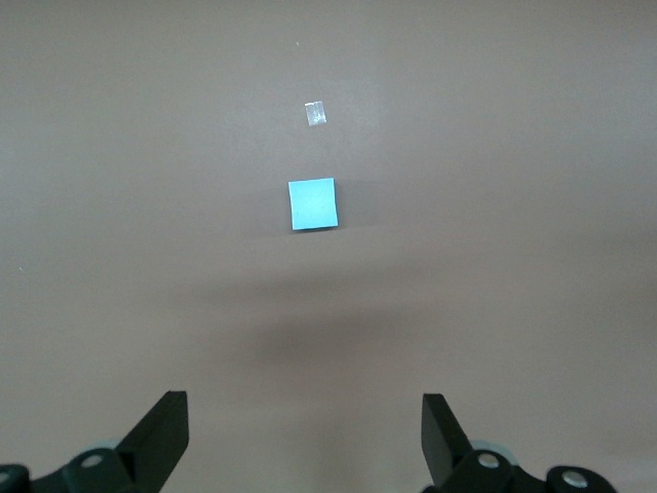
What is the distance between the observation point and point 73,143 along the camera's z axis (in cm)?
53.8

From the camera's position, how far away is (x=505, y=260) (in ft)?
1.929

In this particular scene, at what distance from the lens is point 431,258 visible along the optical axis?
0.584 meters

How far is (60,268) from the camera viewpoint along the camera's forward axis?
1.864ft

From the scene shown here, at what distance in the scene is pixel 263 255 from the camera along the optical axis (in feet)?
1.887

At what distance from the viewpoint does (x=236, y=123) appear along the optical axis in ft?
1.774

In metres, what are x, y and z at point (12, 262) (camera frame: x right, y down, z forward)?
(-0.457, 0.016, 0.565)

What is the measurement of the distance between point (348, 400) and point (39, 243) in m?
0.508

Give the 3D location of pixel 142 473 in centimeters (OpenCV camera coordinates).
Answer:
(-5.5, 6.5, 11.5)

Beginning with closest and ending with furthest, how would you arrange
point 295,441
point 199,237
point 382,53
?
point 382,53, point 199,237, point 295,441

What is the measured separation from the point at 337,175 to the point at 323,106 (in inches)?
3.70

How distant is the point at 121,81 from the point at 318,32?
0.887 feet

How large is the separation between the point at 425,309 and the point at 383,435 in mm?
218

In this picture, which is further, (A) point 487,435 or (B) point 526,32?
(A) point 487,435

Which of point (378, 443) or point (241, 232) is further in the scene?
point (378, 443)

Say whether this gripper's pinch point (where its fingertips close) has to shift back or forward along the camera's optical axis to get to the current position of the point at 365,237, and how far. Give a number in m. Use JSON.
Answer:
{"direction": "forward", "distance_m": 0.411}

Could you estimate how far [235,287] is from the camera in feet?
1.909

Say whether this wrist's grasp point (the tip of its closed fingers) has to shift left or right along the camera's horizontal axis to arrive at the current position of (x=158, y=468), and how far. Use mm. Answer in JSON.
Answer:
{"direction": "left", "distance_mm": 45}

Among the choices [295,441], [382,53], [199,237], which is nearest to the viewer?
[382,53]

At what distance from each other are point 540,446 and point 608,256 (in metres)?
0.323

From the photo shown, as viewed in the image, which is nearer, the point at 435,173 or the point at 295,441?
the point at 435,173

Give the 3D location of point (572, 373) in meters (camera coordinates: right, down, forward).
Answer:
(0.380, 0.193, 0.623)

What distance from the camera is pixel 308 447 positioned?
632mm

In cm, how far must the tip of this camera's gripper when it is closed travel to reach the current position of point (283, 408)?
49.3

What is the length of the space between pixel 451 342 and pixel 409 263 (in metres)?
0.142

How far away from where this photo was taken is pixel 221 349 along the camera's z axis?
597 millimetres

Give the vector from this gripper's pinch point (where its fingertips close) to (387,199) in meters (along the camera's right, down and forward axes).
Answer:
(0.090, -0.135, 0.403)
